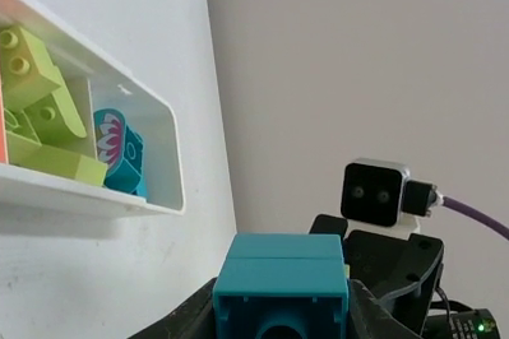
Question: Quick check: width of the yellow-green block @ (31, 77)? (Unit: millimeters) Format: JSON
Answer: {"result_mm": 27}

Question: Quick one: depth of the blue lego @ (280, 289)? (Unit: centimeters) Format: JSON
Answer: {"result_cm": 11.4}

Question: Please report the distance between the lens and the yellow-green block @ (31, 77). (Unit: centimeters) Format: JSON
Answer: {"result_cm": 25.4}

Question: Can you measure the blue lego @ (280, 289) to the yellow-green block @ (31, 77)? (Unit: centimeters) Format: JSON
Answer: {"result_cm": 21.8}

